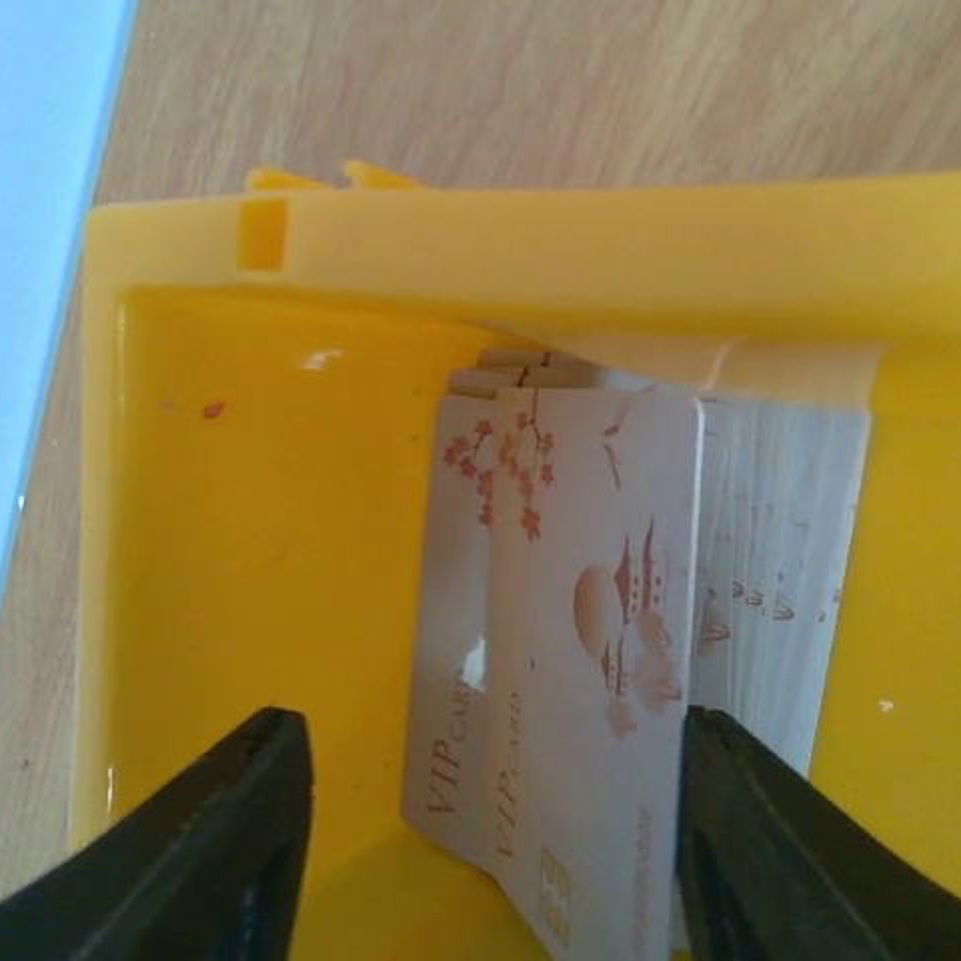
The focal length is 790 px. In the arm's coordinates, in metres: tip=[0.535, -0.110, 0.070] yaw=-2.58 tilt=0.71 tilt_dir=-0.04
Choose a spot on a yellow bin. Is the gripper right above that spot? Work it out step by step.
Yellow bin: at (255, 563)
Where the gripper would land: (666, 650)
Error right in the image ~ -0.039 m
Error up in the image ~ 0.020 m
Image right, in the arm's axes = (cos(yaw), sin(yaw)) = (cos(-2.58), sin(-2.58)) = (-0.846, -0.533)
Image up, in the arm's axes = (-sin(yaw), cos(yaw)) = (0.533, -0.846)
Move = error right * image right + error up * image up = -0.039 * (-0.846, -0.533) + 0.020 * (0.533, -0.846) = (0.044, 0.004) m
New position = tip + move = (0.535, -0.110) + (0.044, 0.004) = (0.579, -0.106) m
Distance to move = sqrt(0.044**2 + 0.004**2) = 0.044 m
Lined up (within 0.02 m)? 0.044 >= 0.02, so no
